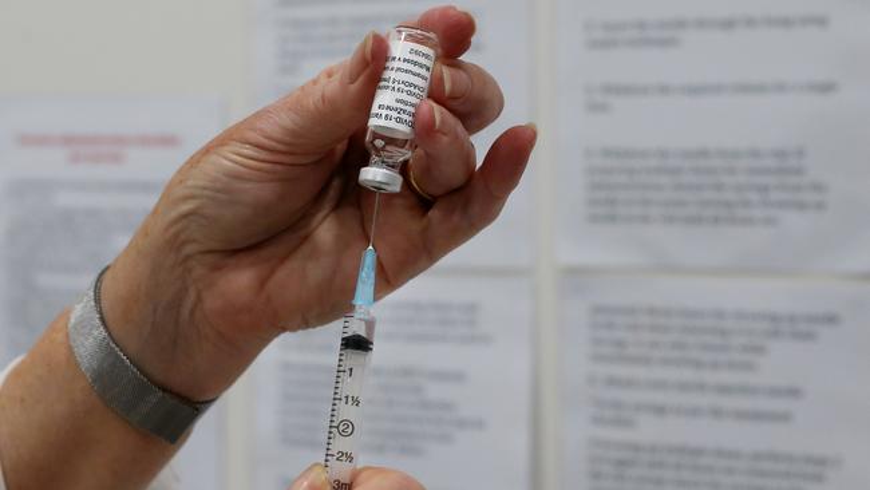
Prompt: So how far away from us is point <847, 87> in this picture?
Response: about 548 millimeters

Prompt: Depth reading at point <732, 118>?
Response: about 565 millimeters

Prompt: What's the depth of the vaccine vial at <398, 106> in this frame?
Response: about 399 millimeters

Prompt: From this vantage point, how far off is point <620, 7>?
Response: about 578 millimeters

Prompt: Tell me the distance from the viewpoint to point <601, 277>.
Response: about 592 millimeters

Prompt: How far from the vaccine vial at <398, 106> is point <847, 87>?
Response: about 231 millimeters

